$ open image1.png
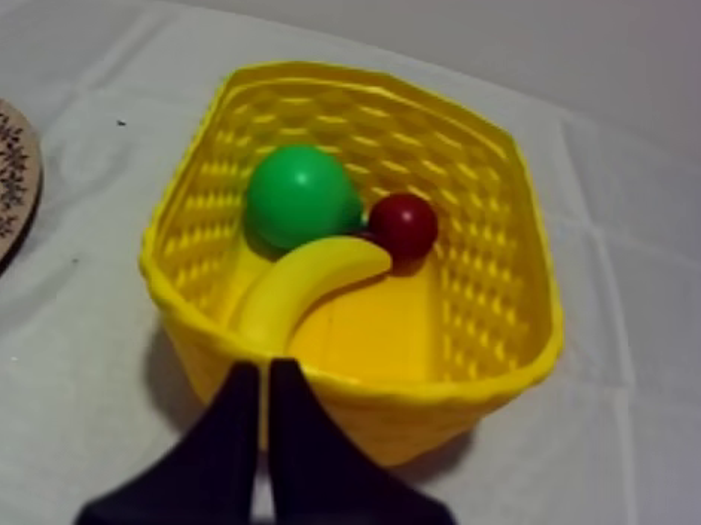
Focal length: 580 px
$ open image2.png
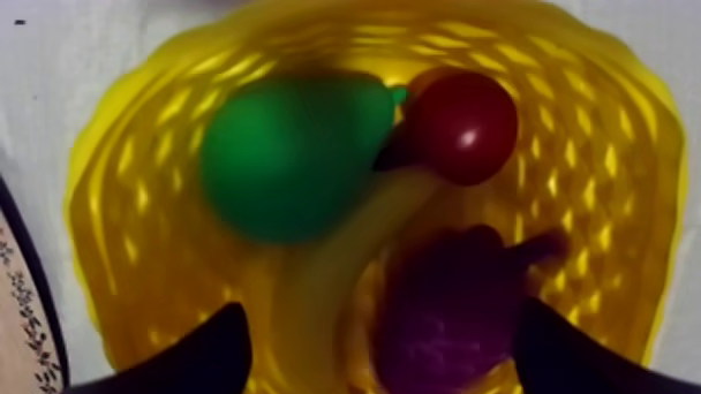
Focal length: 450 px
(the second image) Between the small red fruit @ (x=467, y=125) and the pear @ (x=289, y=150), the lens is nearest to the pear.
